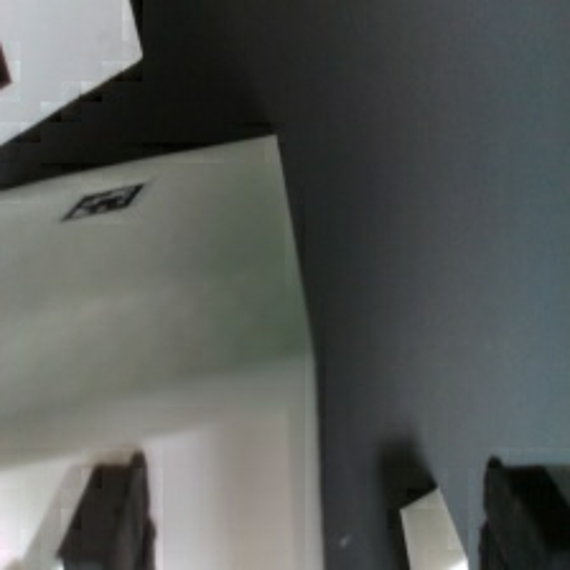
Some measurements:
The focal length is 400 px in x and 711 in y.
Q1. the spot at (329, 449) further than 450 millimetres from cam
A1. no

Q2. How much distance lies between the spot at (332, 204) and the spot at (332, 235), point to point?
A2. 8 millimetres

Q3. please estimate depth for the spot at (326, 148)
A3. 172 millimetres

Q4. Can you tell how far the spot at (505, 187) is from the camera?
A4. 181 millimetres

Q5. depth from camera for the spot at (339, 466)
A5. 200 millimetres

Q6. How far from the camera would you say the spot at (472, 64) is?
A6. 171 millimetres

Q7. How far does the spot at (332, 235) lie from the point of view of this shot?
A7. 179 millimetres

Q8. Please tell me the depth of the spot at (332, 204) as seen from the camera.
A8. 176 millimetres

